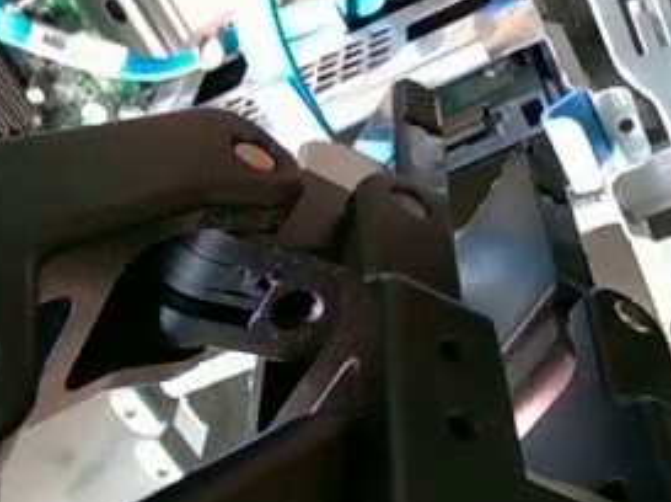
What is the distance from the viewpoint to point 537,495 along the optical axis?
8.9 cm

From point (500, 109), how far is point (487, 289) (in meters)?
0.054

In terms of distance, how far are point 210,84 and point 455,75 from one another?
3.52 inches

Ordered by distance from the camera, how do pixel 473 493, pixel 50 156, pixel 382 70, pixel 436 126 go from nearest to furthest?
pixel 473 493
pixel 50 156
pixel 436 126
pixel 382 70

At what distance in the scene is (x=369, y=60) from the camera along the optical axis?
210 mm

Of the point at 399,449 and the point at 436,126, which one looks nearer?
the point at 399,449

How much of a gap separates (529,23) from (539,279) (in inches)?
3.03

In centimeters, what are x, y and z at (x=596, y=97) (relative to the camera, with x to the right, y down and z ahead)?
(4.8, -2.8, 17.5)

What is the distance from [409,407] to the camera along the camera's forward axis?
83mm

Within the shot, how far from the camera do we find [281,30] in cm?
16.4

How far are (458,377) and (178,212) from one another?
34 mm

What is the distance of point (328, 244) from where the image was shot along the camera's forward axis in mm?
119

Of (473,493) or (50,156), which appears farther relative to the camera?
(50,156)

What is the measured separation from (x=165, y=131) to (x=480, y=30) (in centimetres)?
10.4

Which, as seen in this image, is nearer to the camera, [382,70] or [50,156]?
[50,156]

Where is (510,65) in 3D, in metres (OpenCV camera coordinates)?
(0.034, -0.036, 0.188)

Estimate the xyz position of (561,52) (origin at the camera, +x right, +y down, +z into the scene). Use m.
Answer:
(0.043, -0.038, 0.182)

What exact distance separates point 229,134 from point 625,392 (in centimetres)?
5.5

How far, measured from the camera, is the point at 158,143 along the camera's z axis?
10.7cm

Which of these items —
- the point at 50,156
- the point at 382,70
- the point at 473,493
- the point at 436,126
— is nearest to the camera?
the point at 473,493

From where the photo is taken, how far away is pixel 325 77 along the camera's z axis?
0.217 metres

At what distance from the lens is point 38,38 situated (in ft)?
0.892

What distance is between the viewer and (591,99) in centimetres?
17.7
